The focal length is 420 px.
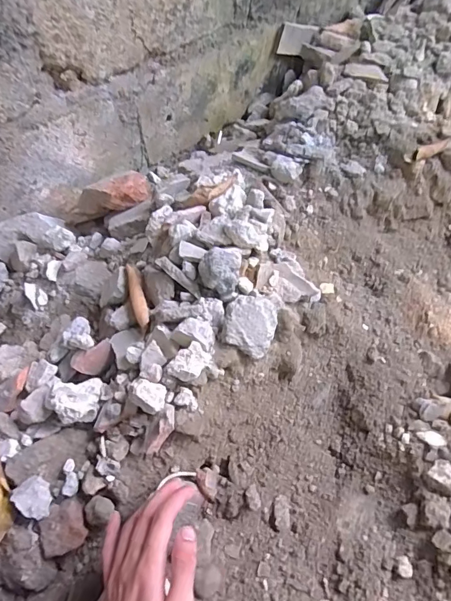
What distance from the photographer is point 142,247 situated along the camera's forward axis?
60.5 centimetres

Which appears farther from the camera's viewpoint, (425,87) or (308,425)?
(425,87)

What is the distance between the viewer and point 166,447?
51.1 centimetres

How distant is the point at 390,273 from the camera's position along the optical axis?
65.1 cm

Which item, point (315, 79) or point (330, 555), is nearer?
point (330, 555)

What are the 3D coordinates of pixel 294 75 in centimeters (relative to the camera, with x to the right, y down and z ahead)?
(15.0, -48.9, 91.7)

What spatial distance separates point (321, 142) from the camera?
67.2cm

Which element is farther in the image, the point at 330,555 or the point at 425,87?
the point at 425,87

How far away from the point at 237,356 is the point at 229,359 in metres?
0.012

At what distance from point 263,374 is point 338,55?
65.3 centimetres

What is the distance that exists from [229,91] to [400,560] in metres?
0.820

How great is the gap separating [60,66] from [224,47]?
31.4 cm

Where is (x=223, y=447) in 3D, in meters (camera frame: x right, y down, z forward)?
(-0.003, 0.190, 0.544)

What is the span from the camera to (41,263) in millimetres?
646

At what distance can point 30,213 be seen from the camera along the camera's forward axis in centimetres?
69.5

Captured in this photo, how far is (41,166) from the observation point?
26.58 inches

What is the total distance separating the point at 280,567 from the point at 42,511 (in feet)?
0.909

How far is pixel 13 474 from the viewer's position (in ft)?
1.646

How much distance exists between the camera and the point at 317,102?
721 mm

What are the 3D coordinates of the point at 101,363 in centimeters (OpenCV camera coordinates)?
(-15.9, 8.1, 54.2)

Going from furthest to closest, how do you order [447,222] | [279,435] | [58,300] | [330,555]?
[447,222], [58,300], [279,435], [330,555]

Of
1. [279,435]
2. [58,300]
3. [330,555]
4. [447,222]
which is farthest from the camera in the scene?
[447,222]

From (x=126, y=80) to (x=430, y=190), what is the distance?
1.702 feet
